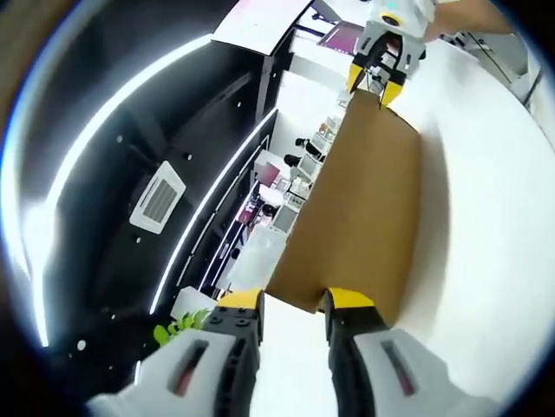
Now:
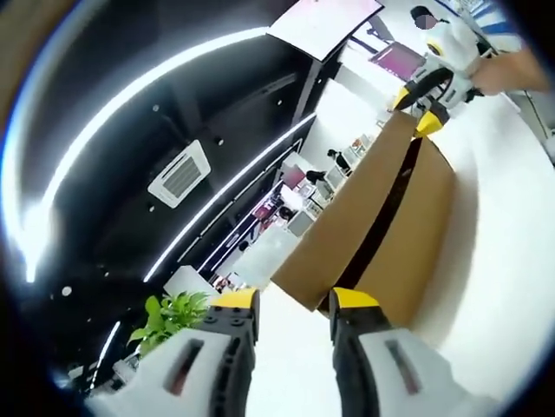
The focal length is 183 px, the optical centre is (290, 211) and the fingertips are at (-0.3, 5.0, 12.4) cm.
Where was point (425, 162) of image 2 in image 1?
[389, 133]
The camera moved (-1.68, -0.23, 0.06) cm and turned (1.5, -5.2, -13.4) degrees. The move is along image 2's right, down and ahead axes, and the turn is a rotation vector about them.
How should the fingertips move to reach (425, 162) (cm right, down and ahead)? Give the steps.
Match in image 1: (389, 133)
Lens distortion: too large to triangulate
Depth ≈ 19.2 cm
Right of the camera ≈ 18.2 cm
Down from the camera ≈ -6.6 cm
From the fingertips = (right, down, depth) - fingertips = (18.2, -6.6, 19.2) - (-0.3, 5.0, 12.4) = (18.5, -11.6, 6.8) cm
Between the fingers? no
